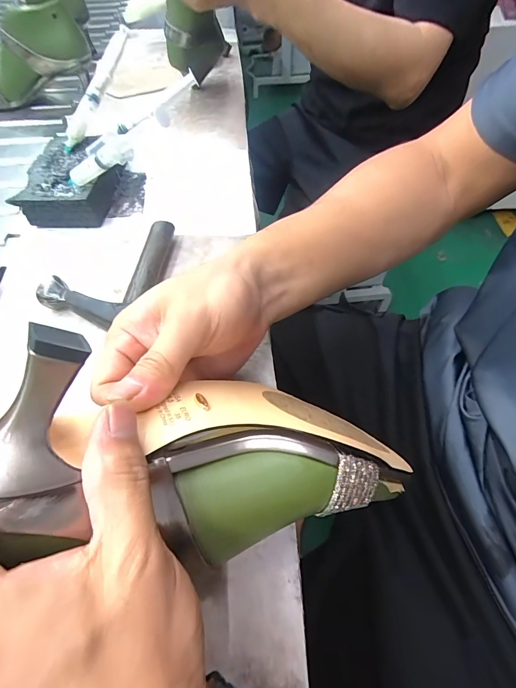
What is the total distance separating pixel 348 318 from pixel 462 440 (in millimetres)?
210

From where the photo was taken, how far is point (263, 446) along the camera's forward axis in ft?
0.590

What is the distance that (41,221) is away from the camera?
1.183 feet

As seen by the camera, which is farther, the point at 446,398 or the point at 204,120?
the point at 204,120

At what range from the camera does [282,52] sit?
2107mm

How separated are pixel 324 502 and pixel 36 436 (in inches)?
5.53

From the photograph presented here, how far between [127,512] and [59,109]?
2.597ft

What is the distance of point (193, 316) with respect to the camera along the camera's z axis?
0.189 metres

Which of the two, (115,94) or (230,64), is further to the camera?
(230,64)

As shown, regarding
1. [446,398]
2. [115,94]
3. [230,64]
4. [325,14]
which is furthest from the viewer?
[230,64]

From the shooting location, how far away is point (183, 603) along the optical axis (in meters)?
0.128

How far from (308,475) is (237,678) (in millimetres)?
110

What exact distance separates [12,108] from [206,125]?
17.34 inches

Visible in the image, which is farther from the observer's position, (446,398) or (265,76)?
(265,76)

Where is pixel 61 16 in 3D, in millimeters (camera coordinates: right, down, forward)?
(-323, -536, 558)

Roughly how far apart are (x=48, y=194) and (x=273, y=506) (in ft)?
1.210

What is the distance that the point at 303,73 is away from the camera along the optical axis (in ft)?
6.757

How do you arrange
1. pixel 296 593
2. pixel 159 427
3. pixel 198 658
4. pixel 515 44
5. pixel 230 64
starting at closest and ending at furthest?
pixel 198 658 → pixel 159 427 → pixel 296 593 → pixel 230 64 → pixel 515 44

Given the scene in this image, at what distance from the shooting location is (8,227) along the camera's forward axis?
1.490ft

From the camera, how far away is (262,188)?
920 millimetres

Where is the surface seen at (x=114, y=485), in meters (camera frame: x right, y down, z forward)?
(-0.055, 0.054, 0.131)

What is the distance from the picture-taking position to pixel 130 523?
0.417 ft

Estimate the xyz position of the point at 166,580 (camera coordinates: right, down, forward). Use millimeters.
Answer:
(-34, 87, 125)
